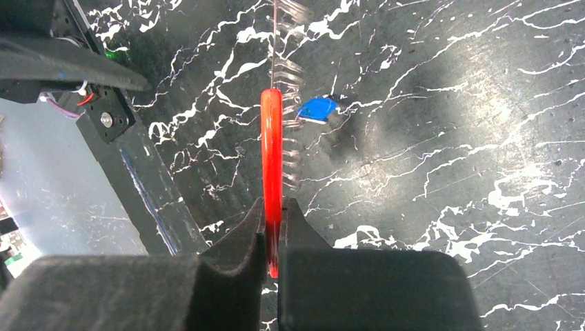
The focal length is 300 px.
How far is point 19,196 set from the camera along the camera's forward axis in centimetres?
58.0

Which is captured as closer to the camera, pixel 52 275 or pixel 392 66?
pixel 52 275

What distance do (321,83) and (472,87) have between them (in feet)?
0.380

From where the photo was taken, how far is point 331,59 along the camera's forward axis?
25.0 centimetres

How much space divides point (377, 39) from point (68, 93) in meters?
0.427

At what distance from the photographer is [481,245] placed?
241 mm

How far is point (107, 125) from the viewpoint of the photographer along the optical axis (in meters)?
0.391

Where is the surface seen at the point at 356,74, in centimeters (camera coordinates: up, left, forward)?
(7.7, -5.2, 24.5)

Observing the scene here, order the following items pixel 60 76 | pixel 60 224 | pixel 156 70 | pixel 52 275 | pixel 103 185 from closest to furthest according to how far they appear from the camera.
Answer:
pixel 52 275 → pixel 60 76 → pixel 156 70 → pixel 103 185 → pixel 60 224

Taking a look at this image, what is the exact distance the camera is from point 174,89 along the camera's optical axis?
1.091ft

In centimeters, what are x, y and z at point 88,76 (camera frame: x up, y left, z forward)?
(5.7, 12.6, 18.2)

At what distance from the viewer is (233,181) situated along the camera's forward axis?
0.334 m

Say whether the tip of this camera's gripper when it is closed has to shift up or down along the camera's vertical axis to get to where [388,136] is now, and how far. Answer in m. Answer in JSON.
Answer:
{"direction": "up", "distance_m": 0.044}

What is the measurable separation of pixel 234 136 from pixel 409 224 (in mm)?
192

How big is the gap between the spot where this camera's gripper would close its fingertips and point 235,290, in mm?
101

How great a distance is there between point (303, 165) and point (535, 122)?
0.182 meters

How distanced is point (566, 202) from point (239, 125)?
27.5cm

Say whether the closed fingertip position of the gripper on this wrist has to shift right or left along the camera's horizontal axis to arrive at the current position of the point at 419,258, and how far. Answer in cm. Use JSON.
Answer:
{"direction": "right", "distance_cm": 2.2}

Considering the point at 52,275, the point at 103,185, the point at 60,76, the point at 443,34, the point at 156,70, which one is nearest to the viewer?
the point at 52,275

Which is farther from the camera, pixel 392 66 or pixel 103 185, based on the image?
pixel 103 185

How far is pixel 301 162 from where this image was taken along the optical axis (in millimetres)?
290

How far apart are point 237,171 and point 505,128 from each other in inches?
9.58

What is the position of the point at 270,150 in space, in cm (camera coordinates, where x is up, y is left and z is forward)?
(0.6, 0.8, 9.9)

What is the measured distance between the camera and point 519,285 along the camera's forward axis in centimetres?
23.7

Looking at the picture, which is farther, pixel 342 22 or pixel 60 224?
pixel 60 224

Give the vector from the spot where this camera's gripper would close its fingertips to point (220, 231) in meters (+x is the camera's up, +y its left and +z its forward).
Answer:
(-0.059, 0.081, 0.215)

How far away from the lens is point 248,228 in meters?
0.101
